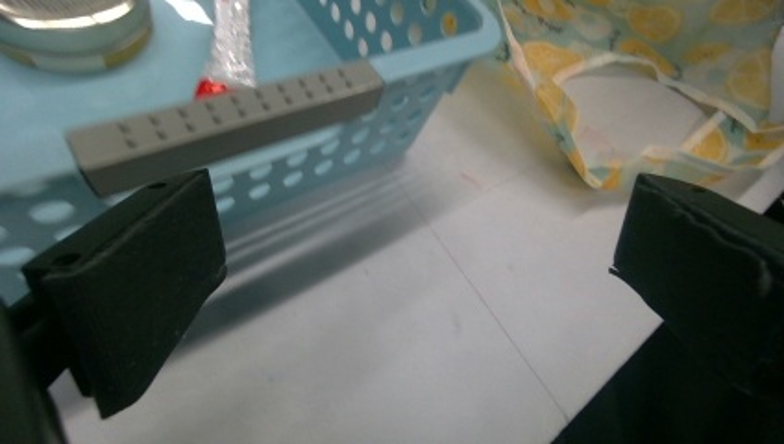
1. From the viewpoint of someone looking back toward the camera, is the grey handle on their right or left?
Right.
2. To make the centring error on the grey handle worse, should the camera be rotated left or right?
Right.
